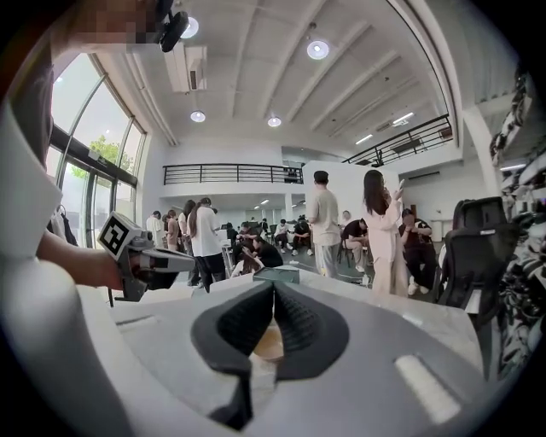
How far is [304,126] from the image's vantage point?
6.459 m

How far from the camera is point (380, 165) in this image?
4135 millimetres

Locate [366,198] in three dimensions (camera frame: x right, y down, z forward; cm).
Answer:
(83.6, -17.4, 100.3)

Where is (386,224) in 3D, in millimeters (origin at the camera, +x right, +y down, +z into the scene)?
(921, 52, 854)

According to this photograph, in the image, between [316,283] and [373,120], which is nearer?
[316,283]

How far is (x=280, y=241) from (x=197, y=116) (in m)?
6.045

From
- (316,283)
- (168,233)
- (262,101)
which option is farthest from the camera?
(262,101)

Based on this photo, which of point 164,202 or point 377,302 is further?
point 164,202

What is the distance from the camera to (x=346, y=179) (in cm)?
389.6

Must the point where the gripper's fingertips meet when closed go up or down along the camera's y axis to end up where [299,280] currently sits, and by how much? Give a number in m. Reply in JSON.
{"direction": "down", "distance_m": 0.334}

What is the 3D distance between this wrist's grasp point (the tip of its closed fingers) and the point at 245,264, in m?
1.990

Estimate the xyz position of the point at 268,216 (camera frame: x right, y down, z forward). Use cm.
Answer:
(-28.9, -7.4, 709.7)

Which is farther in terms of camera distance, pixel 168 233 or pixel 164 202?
pixel 164 202

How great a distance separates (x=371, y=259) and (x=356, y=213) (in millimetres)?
1644

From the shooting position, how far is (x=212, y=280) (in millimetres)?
2016

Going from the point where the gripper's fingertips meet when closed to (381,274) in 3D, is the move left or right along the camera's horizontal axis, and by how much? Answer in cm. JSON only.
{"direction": "right", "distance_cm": 99.3}

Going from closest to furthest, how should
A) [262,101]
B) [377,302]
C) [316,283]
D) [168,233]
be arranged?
[377,302], [316,283], [168,233], [262,101]

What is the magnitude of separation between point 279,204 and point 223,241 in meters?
5.075

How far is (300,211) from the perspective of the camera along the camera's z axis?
656.5 cm

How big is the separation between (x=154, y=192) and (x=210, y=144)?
324.7 centimetres

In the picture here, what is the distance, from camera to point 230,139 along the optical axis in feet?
17.954

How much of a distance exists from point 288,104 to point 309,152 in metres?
2.826

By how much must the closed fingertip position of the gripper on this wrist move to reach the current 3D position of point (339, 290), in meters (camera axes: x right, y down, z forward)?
(0.357, 0.332, 0.474)

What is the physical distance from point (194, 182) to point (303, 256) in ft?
17.708

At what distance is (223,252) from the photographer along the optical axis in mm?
2159

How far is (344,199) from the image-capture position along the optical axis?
3.992 metres

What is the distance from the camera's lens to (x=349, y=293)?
1.769 feet
